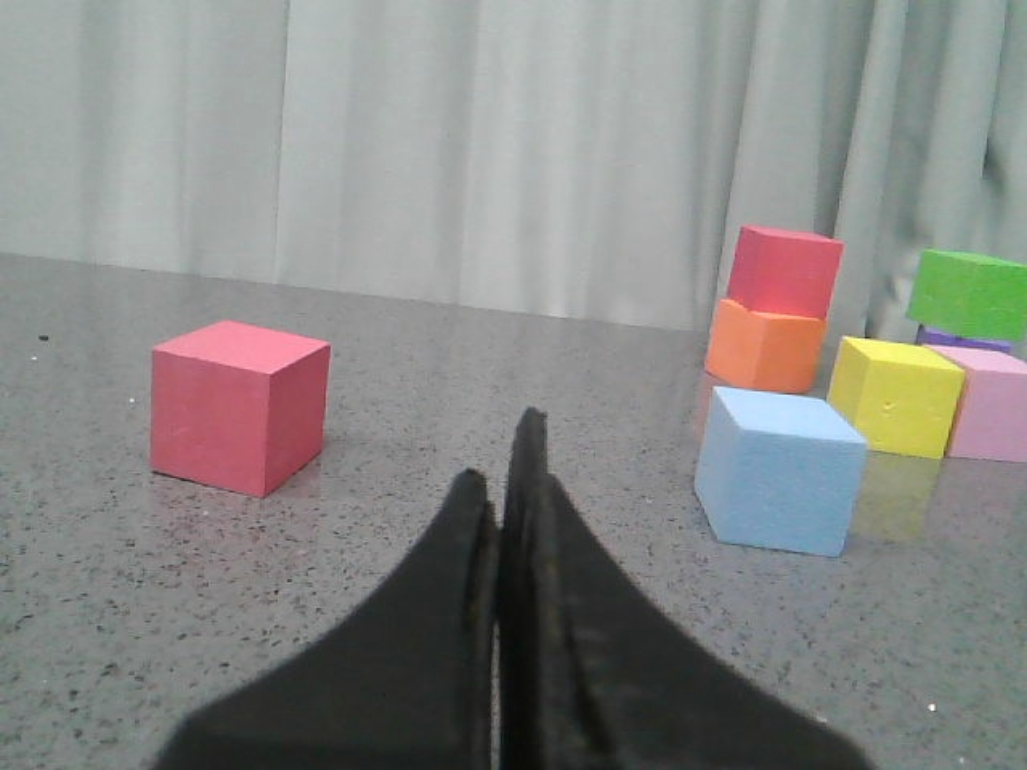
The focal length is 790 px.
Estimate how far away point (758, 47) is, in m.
0.72
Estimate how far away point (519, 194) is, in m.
0.77
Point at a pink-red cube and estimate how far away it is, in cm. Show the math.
Location: (241, 389)
Edges: (153, 400), (323, 415)
Size in pixels = sqrt((323 - 153)**2 + (415 - 400)**2) = 171 px
Physical size ~ 7.9 cm
Depth = focal length * physical size / size in pixels = 790 * 7.9 / 171 = 36.5 cm
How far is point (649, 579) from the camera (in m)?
0.34
